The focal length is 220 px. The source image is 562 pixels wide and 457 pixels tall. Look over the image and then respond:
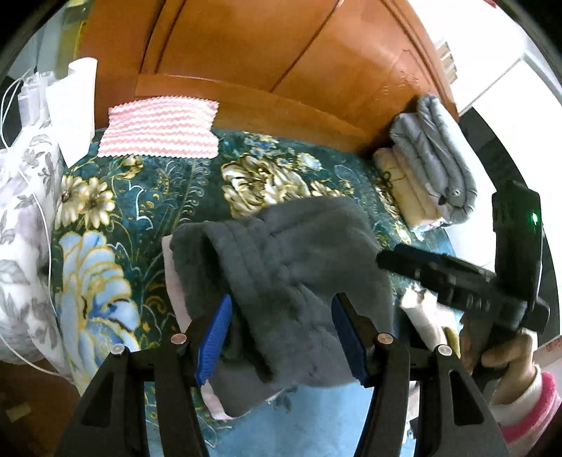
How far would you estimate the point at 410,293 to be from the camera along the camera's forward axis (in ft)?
1.61

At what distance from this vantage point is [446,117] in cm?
49.9

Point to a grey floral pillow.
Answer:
(21, 225)

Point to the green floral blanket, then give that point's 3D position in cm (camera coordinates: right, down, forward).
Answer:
[147,190], at (-20.1, -8.0, 28.1)

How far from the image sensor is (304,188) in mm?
498

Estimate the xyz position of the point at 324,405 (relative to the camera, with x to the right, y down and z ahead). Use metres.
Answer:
(0.076, 0.273, 0.281)

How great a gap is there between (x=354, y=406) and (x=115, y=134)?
66.6 centimetres

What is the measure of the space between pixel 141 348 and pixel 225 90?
48.0 cm

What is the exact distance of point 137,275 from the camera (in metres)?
0.23

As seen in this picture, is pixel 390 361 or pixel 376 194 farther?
pixel 376 194

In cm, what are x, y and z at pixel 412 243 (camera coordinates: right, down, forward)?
(53.5, 0.6, 75.3)

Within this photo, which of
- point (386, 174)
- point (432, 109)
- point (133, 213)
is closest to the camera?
point (133, 213)

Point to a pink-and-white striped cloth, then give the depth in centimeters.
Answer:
(160, 128), 31.1 centimeters

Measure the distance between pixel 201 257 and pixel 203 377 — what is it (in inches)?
6.12

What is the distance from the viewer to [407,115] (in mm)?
596

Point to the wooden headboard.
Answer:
(263, 52)

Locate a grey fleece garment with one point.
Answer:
[291,277]

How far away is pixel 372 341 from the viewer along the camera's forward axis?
0.243 feet

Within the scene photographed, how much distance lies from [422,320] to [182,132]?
654mm

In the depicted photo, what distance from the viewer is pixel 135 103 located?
0.29 metres

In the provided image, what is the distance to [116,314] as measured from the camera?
0.635 feet

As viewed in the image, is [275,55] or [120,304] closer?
[120,304]
